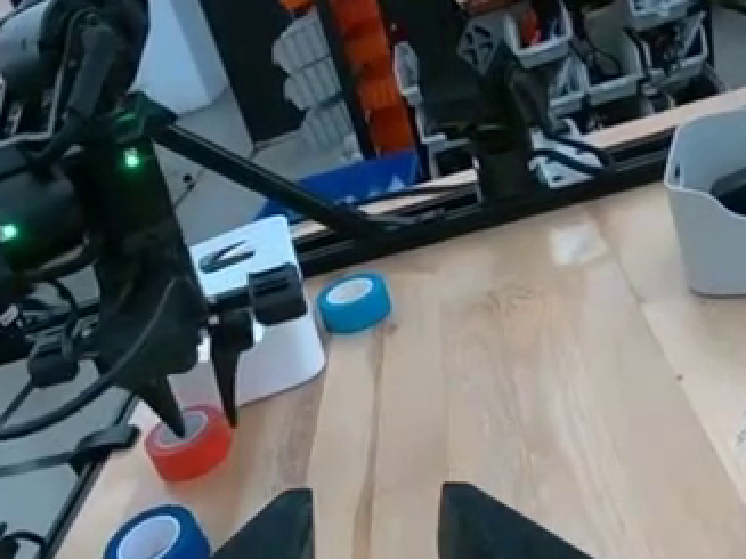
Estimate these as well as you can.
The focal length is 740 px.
What two moves in the plane at right angles to the fingers would put the TCP in line with the blue tape roll @ <158, 551>? Report lengths in mm. 97 mm left, 190 mm down.
Left/right offset of the red tape roll @ <185, 455> with respect to the end effector? Report lengths in mm. 94 mm left.
I want to know how far the red tape roll @ <185, 455> is from the camera. Report lengths in mm. Approximately 526 mm.
Along the gripper's forward direction, how far do the fingertips have left to the blue tape roll @ <158, 551>? Report lengths in mm. Approximately 281 mm.
